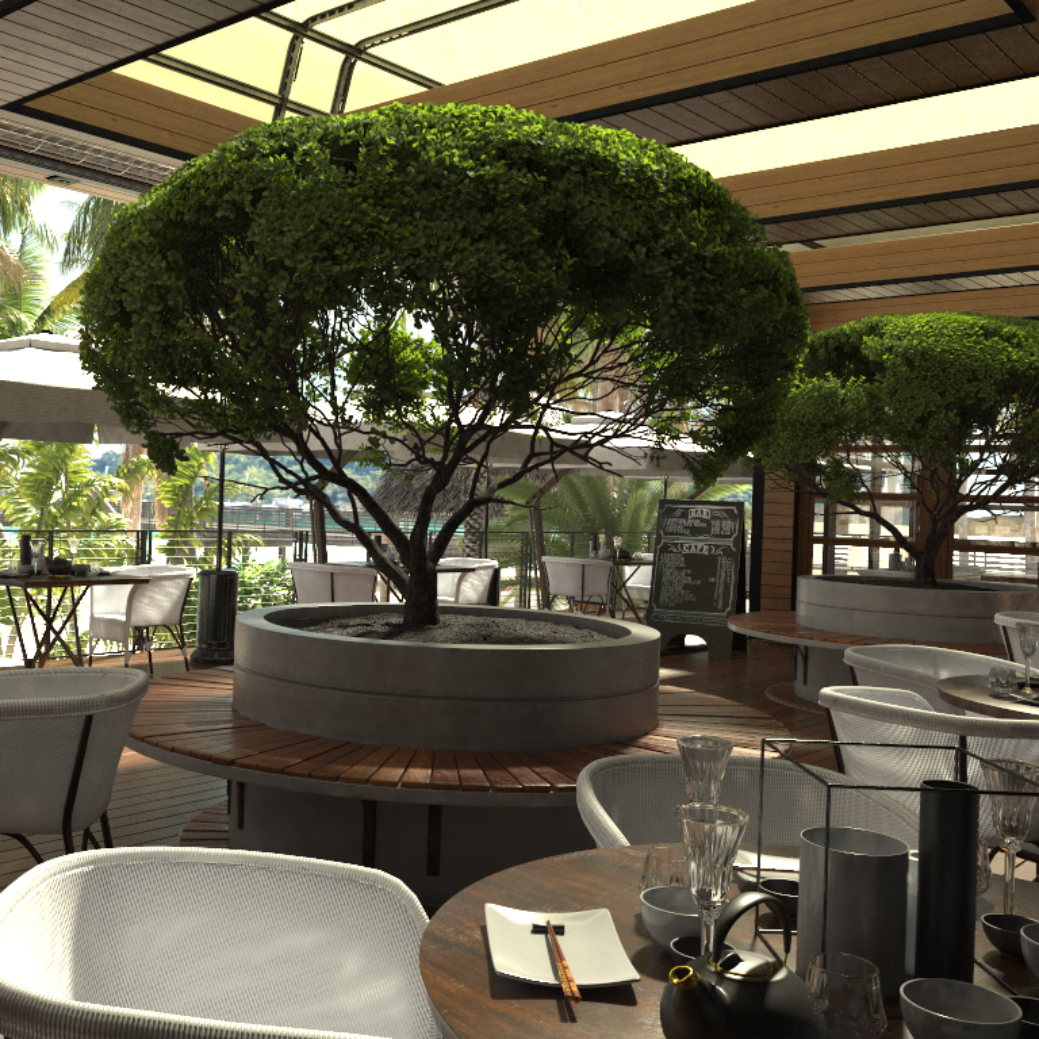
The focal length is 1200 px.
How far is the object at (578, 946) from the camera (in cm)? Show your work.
Opposite edges: (489, 945), (625, 951)
Physical span ≈ 16.9 cm
Span in the image = sqrt((625 - 489)^2 + (951 - 945)^2) = 136 px
Depth = focal length * physical span / span in the image = 1200 * 16.9 / 136 = 149.1 cm
